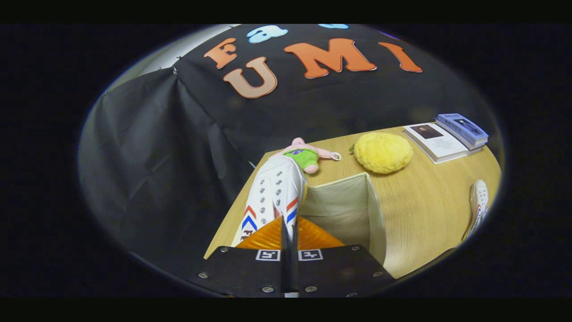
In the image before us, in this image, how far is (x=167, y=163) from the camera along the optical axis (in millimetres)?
648

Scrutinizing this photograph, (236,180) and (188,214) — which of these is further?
(236,180)

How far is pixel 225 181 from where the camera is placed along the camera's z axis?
40.36 inches

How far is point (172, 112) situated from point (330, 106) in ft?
3.211

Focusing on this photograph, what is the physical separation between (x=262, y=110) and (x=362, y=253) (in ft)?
2.811

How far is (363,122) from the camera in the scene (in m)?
0.681

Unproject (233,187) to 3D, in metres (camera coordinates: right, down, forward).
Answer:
(-0.444, 0.179, 1.057)

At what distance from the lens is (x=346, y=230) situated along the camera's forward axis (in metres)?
0.275

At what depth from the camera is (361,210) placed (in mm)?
299

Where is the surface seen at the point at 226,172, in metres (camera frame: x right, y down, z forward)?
(-0.475, 0.047, 1.008)

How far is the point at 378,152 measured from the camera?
1.080 feet

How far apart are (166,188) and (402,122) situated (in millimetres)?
1411

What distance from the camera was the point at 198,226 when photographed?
2.493 feet

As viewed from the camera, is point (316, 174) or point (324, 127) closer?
point (316, 174)

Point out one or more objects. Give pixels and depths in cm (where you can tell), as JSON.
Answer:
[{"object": "wooden table", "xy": [424, 214]}, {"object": "open storage box", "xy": [357, 209], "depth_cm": 29.8}, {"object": "white shoe", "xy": [274, 192]}]

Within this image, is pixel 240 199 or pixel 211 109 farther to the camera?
pixel 211 109

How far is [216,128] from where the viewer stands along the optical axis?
2.986 ft

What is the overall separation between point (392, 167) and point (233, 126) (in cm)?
92.2
